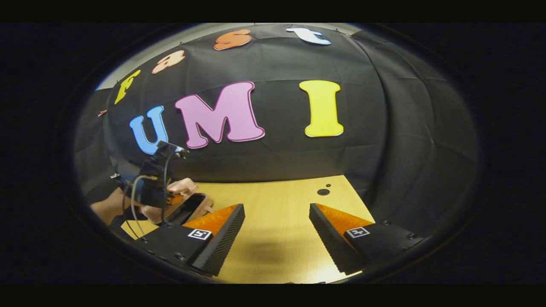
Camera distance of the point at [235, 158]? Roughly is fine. 56 centimetres.
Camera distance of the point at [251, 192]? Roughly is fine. 56 centimetres.
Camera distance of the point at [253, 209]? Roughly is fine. 47 centimetres.
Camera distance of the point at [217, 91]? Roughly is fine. 37 centimetres.
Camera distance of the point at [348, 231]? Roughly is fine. 7 centimetres.
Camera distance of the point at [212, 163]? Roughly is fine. 57 centimetres.
